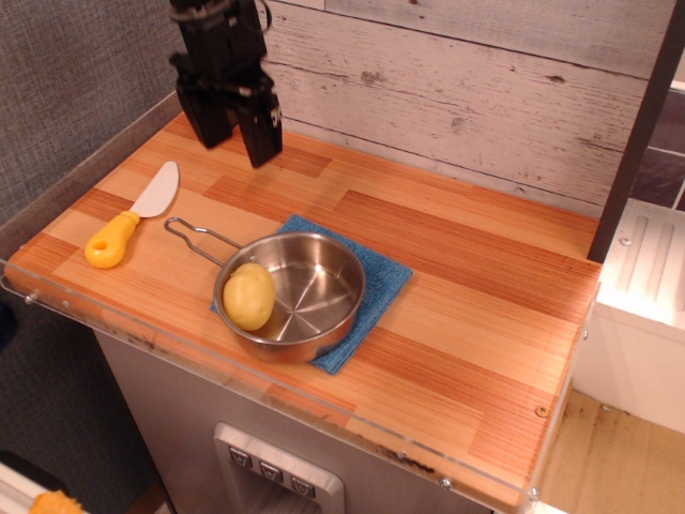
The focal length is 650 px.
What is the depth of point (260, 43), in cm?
44.7
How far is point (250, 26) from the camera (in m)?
0.436
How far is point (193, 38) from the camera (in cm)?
42.2
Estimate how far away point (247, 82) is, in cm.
42.6
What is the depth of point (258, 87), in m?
0.419
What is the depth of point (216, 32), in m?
0.417
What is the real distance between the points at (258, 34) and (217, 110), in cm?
7.5
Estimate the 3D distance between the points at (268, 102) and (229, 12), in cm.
6.1
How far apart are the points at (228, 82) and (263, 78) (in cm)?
2.4
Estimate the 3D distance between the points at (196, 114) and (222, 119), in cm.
2.5
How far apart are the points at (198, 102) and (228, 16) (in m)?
0.078
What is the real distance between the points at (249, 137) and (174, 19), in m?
0.087
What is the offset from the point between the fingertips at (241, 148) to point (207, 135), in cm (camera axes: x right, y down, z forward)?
-2.7, -1.1, 0.5
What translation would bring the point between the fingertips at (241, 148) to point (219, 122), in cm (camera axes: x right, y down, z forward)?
-1.8, -2.1, 1.0
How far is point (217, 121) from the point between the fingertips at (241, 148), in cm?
3.0
